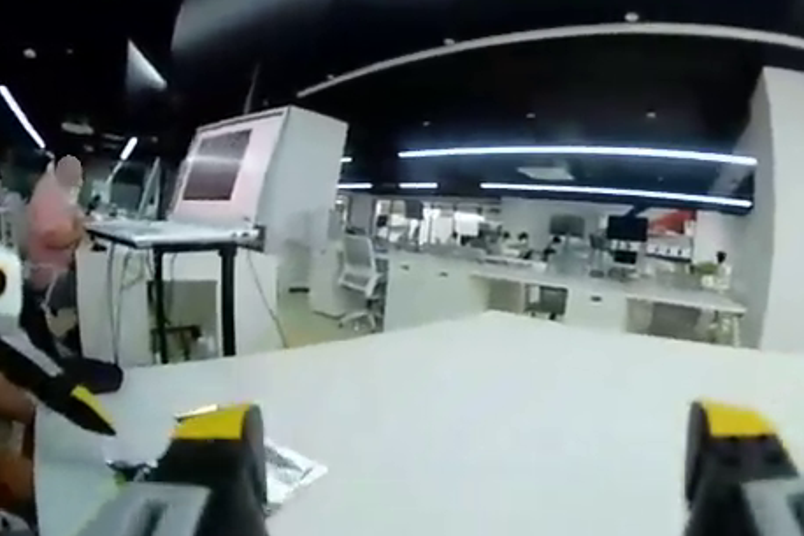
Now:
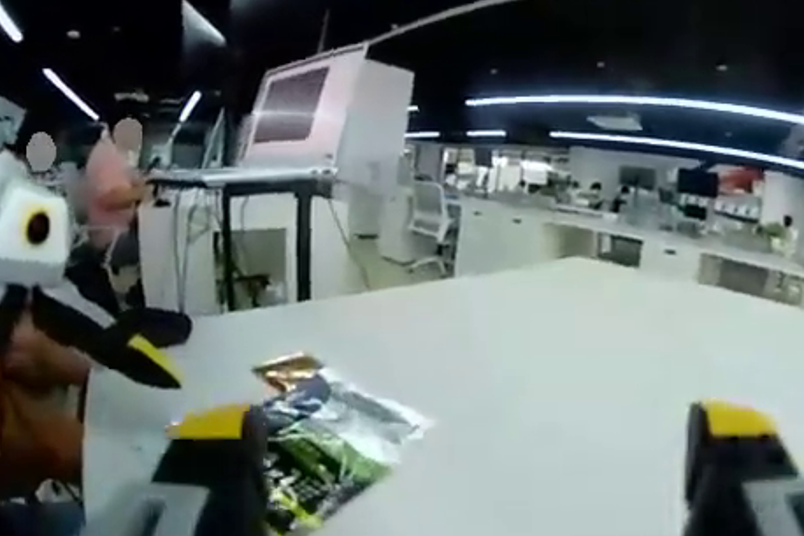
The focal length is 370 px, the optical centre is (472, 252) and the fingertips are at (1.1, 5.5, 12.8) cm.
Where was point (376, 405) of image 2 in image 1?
[274, 452]
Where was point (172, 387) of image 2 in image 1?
[107, 433]
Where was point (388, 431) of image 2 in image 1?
[283, 476]
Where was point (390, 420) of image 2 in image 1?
[285, 466]
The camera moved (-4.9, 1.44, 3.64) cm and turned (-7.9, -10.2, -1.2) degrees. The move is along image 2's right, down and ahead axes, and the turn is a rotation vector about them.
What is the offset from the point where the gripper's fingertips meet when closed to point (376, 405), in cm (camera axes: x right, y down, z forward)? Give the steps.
In image 1: (274, 452)
Lens distortion: too large to triangulate
Estimated depth ~ 28.0 cm
Right of the camera ~ -7.9 cm
Down from the camera ~ 12.6 cm
Offset = (right, down, depth) - fingertips = (-7.9, 12.6, 28.0) - (1.1, 5.5, 12.8) = (-9.0, 7.1, 15.2) cm
Would the fingertips close on that exact spot? no
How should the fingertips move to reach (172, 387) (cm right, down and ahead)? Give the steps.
In image 1: (107, 433)
Lens distortion: too large to triangulate
Estimated depth ~ 17.6 cm
Right of the camera ~ -20.3 cm
Down from the camera ~ 9.1 cm
Offset = (right, down, depth) - fingertips = (-20.3, 9.1, 17.6) - (1.1, 5.5, 12.8) = (-21.4, 3.6, 4.8) cm
Would the fingertips close on that exact spot? no
